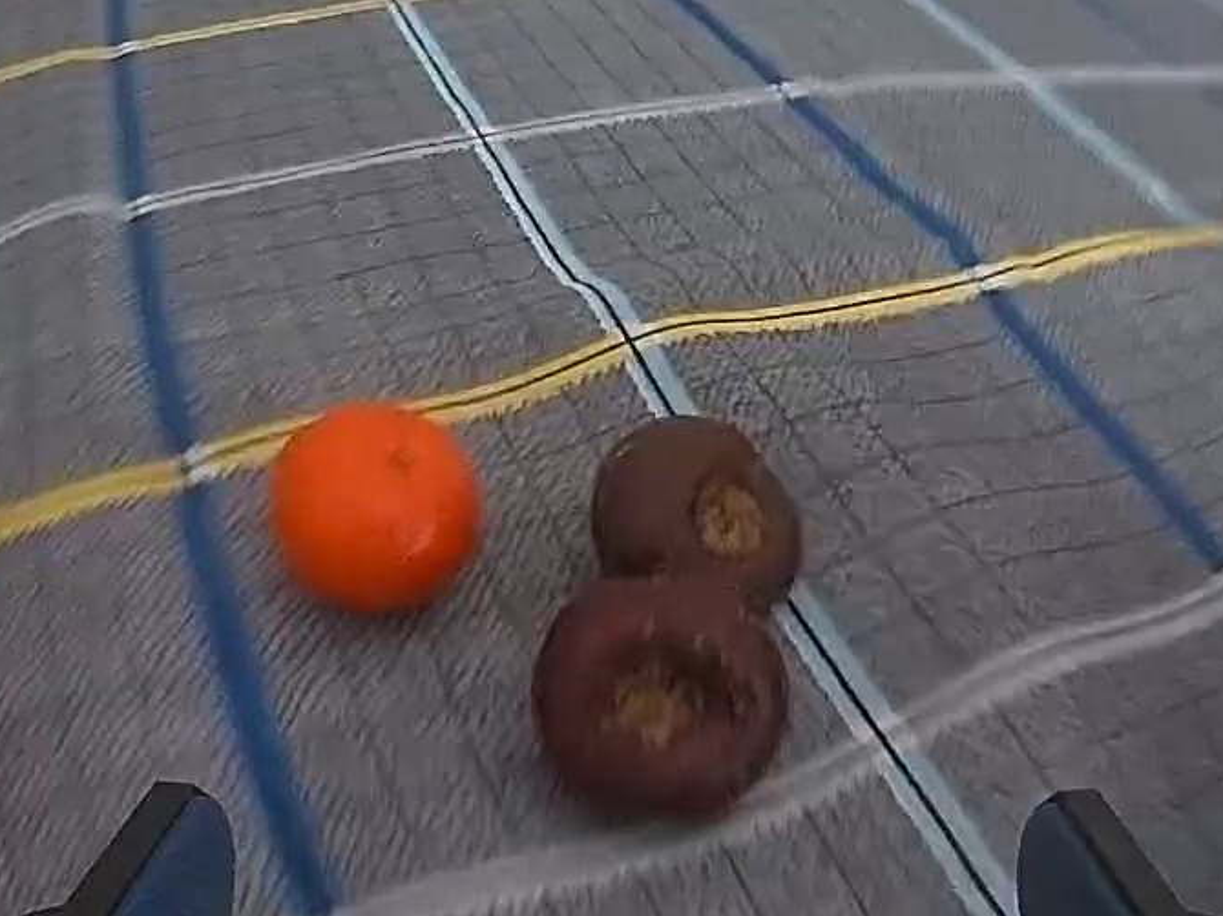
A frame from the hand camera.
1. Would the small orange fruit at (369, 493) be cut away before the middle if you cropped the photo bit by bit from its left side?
yes
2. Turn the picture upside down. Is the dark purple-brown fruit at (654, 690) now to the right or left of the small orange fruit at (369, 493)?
left
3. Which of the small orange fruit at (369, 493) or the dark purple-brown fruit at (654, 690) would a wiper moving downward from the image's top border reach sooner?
the small orange fruit
